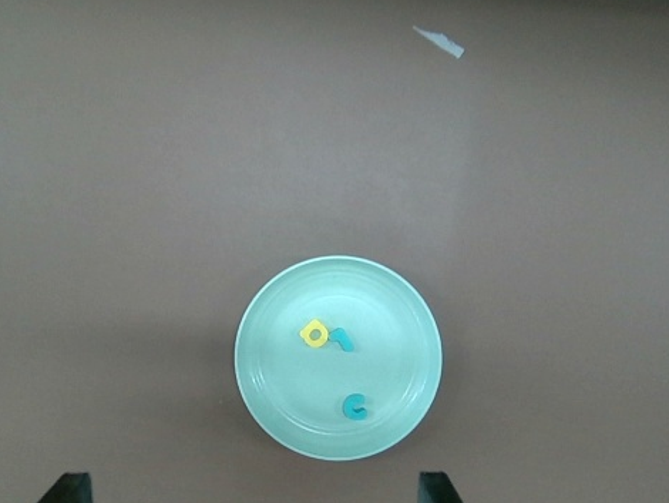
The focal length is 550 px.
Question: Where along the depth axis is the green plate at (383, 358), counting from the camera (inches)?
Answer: 21 inches

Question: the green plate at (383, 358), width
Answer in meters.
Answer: 0.20 meters

